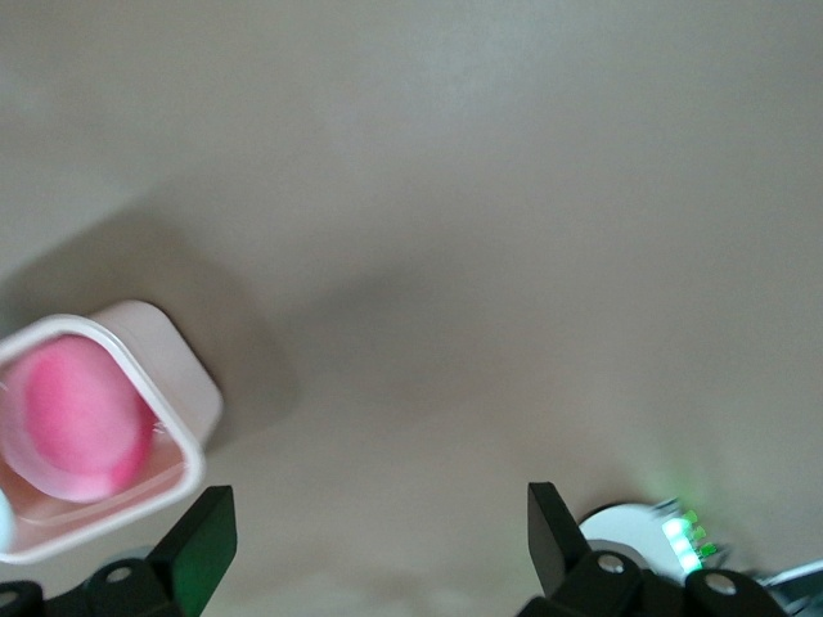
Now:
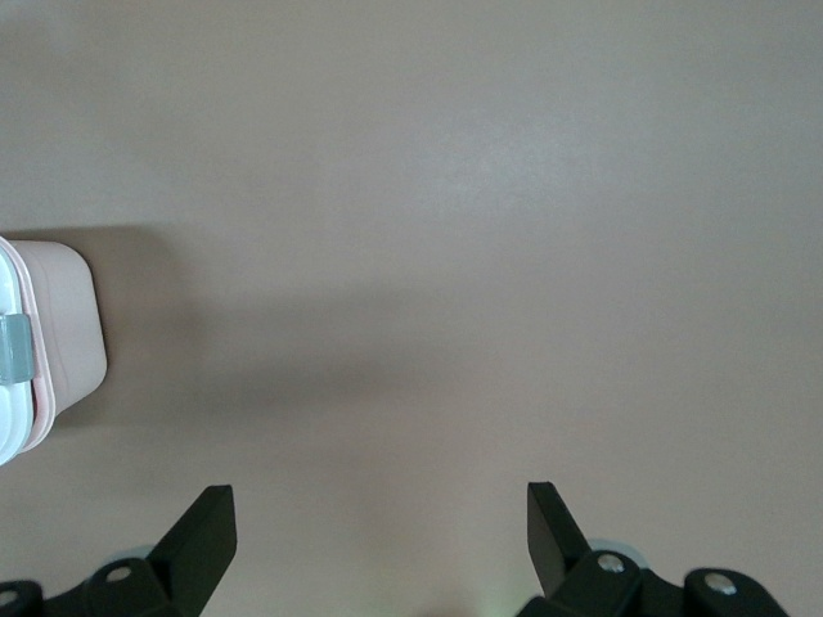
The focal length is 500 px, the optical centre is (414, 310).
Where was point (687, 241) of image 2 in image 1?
[744, 33]
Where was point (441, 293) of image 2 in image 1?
[496, 201]
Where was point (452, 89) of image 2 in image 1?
out of view
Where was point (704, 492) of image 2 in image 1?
out of view
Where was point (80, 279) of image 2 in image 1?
[161, 326]
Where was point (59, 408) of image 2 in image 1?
[200, 443]
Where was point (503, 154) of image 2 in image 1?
[507, 28]
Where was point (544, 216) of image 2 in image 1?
[574, 76]
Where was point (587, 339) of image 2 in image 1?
[662, 187]
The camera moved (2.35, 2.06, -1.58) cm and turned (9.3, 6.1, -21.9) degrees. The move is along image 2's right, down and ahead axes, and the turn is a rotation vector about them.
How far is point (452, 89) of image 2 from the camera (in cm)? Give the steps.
In image 1: out of view, so can't triangulate
Estimated depth ≈ 56.8 cm
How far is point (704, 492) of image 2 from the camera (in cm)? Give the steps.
In image 1: out of view, so can't triangulate
Estimated depth ≈ 64.9 cm
